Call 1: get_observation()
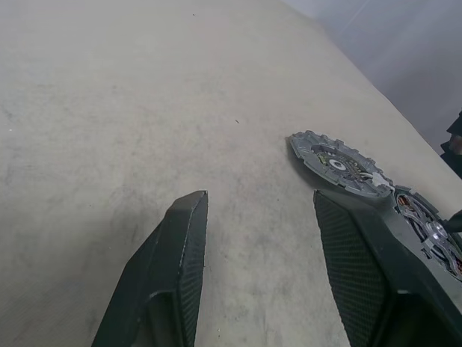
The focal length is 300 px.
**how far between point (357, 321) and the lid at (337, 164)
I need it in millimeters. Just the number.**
178

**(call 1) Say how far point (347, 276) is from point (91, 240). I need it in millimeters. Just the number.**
92

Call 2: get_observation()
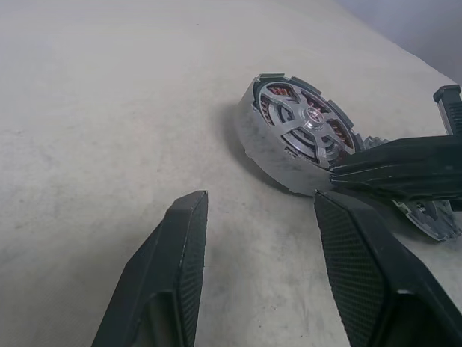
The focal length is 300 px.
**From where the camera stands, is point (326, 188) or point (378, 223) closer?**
point (378, 223)

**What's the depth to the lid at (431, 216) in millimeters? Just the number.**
186

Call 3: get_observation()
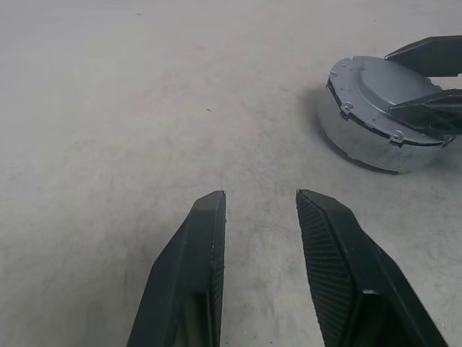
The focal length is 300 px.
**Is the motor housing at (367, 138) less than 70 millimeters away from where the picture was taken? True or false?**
False.

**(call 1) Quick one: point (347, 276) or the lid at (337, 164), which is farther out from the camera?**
lid at (337, 164)

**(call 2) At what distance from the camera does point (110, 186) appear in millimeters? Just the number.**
128

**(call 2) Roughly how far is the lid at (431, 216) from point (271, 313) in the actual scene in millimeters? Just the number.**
134

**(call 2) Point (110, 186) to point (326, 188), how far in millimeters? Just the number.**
114

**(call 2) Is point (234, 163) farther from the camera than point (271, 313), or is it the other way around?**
point (234, 163)

